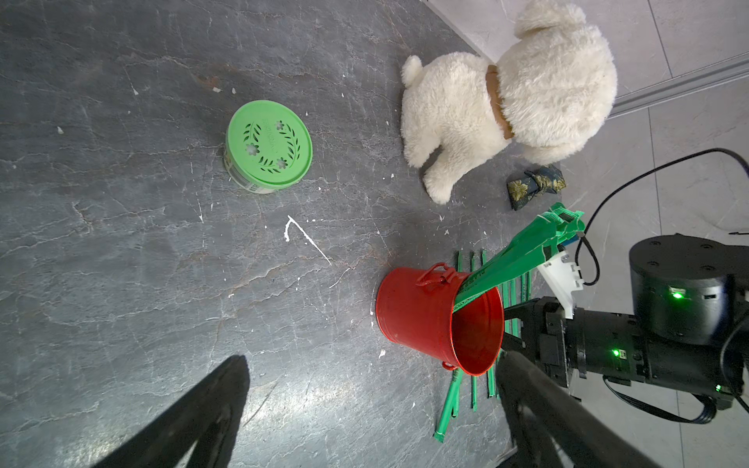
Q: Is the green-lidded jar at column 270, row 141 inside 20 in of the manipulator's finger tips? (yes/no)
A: yes
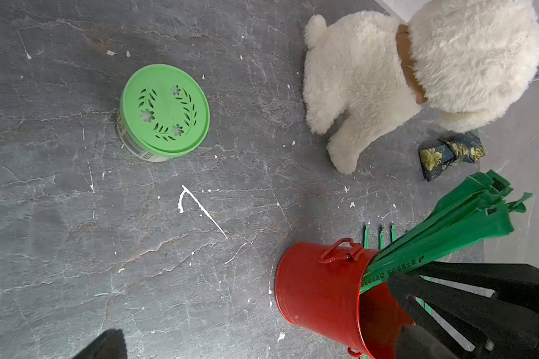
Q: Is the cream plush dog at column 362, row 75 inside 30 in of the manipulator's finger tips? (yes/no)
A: yes
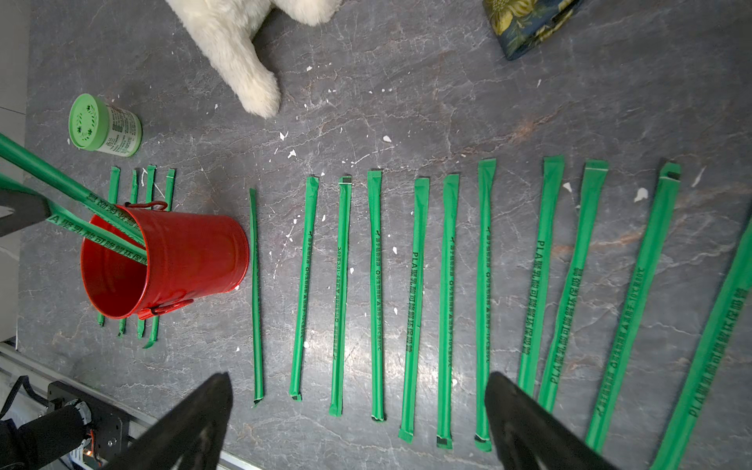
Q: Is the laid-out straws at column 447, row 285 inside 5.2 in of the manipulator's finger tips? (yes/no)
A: no
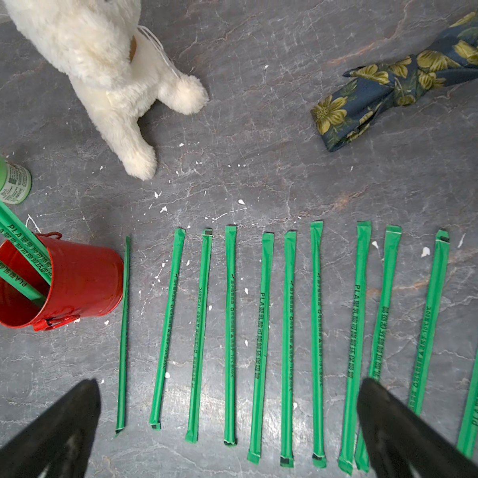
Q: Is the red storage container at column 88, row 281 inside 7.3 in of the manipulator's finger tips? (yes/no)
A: no
